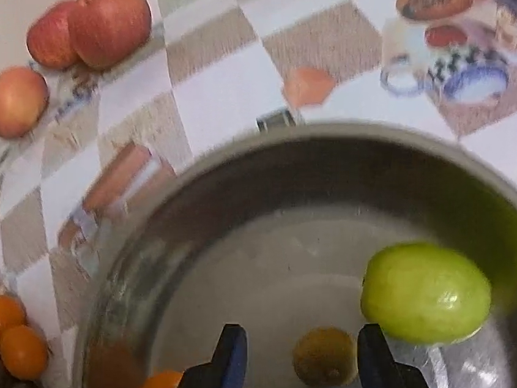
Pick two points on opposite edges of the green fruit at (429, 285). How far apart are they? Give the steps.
Real span ≈ 3.5 cm
Edges: (412, 342), (441, 247)
Apparent span = sqrt((441 - 412)^2 + (342 - 247)^2) = 99 px
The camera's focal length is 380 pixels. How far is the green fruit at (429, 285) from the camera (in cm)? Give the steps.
Depth = focal length * real span / apparent span = 380 * 3.5 / 99 = 13.4 cm
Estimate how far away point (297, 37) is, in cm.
21.2
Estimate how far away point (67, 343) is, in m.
0.201
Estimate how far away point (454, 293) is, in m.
0.121
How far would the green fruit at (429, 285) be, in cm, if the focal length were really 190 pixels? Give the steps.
Depth = focal length * real span / apparent span = 190 * 3.5 / 99 = 6.7 cm
